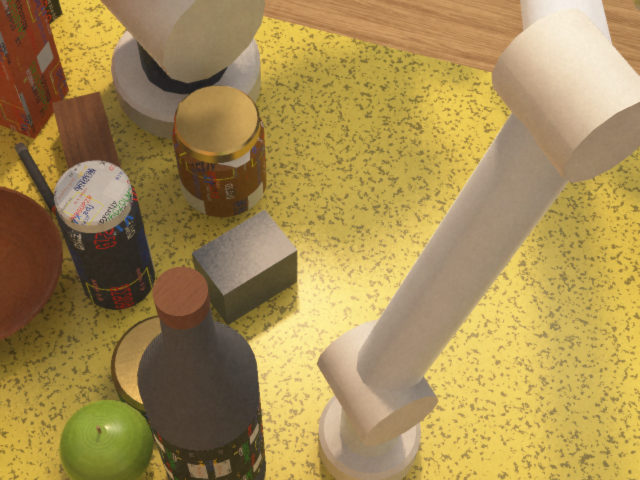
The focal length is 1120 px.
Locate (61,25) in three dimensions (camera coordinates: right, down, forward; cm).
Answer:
(-25.0, -20.8, 108.3)

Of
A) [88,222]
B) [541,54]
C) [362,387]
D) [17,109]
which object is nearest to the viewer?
[541,54]

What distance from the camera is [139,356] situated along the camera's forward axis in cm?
87.4

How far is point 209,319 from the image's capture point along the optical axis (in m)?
0.628

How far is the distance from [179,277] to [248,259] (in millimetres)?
286

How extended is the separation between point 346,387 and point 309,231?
24.9cm

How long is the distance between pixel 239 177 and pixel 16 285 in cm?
20.9

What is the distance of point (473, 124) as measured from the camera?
1.031m

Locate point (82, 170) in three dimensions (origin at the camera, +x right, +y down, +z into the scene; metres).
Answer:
(-0.177, -0.052, 0.832)

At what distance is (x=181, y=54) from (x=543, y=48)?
432 millimetres

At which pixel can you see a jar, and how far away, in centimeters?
(220,151), 89.4 centimeters

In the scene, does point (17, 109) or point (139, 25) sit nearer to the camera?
point (139, 25)

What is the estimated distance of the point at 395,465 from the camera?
83.4 cm

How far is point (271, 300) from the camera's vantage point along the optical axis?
3.081 feet

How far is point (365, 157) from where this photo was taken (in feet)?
3.319

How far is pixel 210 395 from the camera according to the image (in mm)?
671

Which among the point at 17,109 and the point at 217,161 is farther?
the point at 17,109

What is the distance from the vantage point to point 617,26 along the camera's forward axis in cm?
199.4
